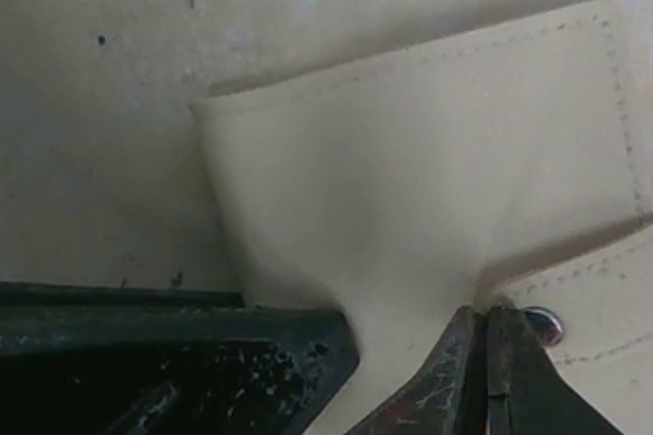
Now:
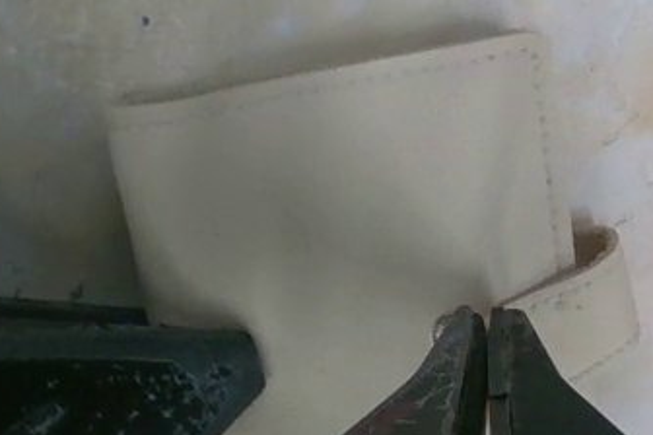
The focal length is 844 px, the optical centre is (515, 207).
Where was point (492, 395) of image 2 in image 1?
on the gripper
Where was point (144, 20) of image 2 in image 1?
[100, 39]
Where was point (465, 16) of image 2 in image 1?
[422, 16]
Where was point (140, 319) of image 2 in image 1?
moved
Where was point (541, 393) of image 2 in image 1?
on the gripper
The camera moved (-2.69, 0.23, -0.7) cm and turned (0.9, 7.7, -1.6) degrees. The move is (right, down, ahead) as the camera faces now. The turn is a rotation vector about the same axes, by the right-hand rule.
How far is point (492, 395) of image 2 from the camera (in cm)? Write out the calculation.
Same point in image 1: it moves with the camera, so can't triangulate
Estimated depth ~ 10.5 cm
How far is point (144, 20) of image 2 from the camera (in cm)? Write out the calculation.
Same point in image 1: (100, 39)
Lens distortion: small
Corrected for the turn = (100, 39) rotated by (-0.9, -7.7, 1.6) degrees = (-45, 26)
Disparity in x = -45 - 144 = -189 px
Pixels from centre = -45 - 515 = -560 px
Depth = (focal length * move right - pixels from centre * move ahead) / disparity = (844 * (-2.69) - (-560) * (-0.7)) / (-189) = (-2270.36 - 392) / (-189) = -2662.36 / (-189) = 14.1 cm
